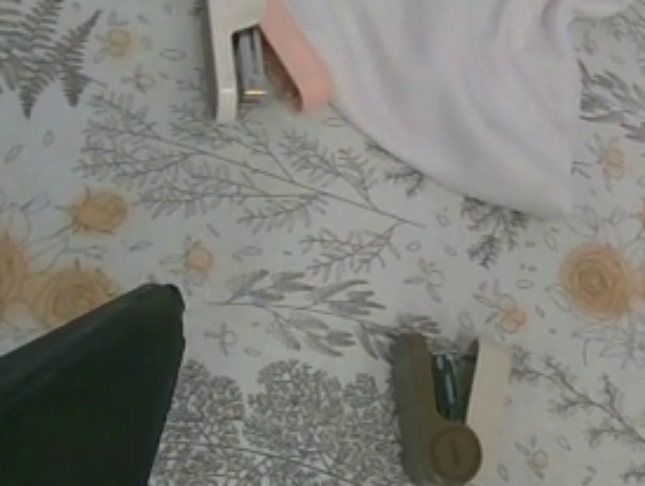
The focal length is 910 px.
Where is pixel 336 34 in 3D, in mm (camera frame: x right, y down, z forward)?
(7, -100, 435)

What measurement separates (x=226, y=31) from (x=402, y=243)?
12.3 cm

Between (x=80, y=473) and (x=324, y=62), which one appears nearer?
(x=80, y=473)

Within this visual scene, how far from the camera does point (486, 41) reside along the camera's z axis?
437 millimetres

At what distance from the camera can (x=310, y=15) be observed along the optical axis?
0.435m

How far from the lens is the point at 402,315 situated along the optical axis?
0.414 meters

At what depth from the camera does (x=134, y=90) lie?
1.385 feet

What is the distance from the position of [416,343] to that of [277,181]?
98mm

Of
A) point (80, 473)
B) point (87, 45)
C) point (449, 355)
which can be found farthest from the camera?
point (87, 45)

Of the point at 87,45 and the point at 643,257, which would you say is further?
the point at 643,257

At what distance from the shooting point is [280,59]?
0.419 m

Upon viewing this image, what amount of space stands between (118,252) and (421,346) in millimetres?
132

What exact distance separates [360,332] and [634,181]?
17.3 cm

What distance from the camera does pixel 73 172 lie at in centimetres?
40.5

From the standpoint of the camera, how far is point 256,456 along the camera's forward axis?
383 mm

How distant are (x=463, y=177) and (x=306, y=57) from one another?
3.61 inches

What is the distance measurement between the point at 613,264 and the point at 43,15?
292mm

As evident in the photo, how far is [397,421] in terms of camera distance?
0.398 metres

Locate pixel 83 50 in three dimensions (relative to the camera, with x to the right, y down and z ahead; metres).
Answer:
(-0.105, -0.086, 0.423)

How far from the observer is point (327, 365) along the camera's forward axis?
401 mm

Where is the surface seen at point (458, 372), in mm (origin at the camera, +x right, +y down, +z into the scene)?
(59, 56, 396)

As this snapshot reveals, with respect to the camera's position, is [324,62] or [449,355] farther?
[324,62]

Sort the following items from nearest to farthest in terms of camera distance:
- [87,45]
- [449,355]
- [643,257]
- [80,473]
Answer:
1. [80,473]
2. [449,355]
3. [87,45]
4. [643,257]
